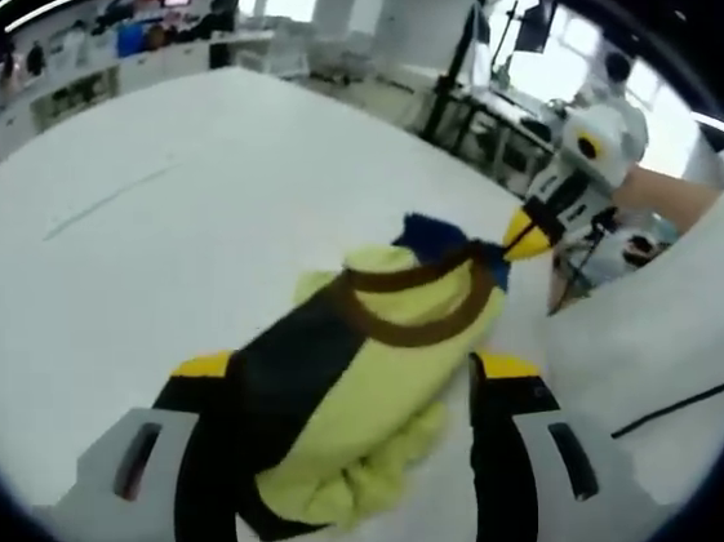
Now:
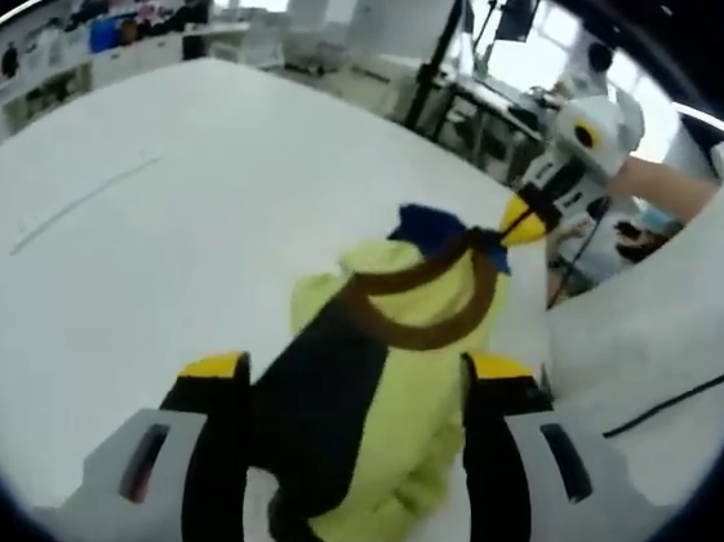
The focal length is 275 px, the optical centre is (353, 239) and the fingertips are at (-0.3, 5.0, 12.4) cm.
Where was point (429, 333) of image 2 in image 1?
[412, 331]
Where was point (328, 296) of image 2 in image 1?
[316, 289]
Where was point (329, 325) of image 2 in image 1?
[312, 316]
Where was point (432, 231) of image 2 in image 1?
[433, 240]
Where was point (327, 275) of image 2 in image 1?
[327, 273]
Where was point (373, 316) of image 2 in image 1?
[359, 311]
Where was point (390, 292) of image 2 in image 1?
[380, 290]
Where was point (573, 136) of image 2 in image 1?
[576, 147]
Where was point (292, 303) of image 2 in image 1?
[295, 296]
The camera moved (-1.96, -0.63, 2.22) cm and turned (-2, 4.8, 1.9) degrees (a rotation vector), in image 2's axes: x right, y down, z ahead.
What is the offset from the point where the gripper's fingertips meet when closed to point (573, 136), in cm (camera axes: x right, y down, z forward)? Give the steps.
In image 1: (576, 147)
Lens distortion: too large to triangulate
Depth ≈ 17.7 cm
Right of the camera ≈ 20.1 cm
Down from the camera ≈ -9.4 cm
Offset = (right, down, depth) - fingertips = (20.1, -9.4, 17.7) - (-0.3, 5.0, 12.4) = (20.4, -14.4, 5.3) cm
Between the fingers? no
